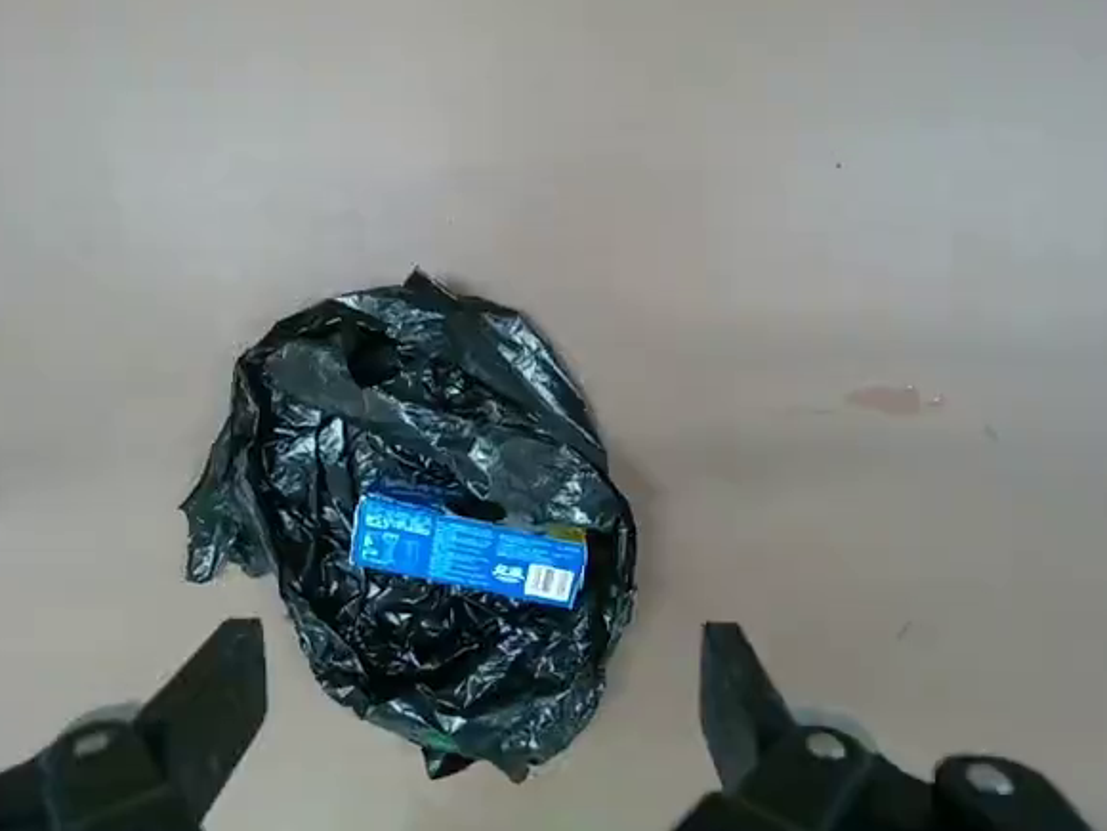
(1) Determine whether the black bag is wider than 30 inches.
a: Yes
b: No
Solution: b: No
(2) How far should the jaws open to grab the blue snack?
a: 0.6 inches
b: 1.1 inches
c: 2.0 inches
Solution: c: 2.0 inches
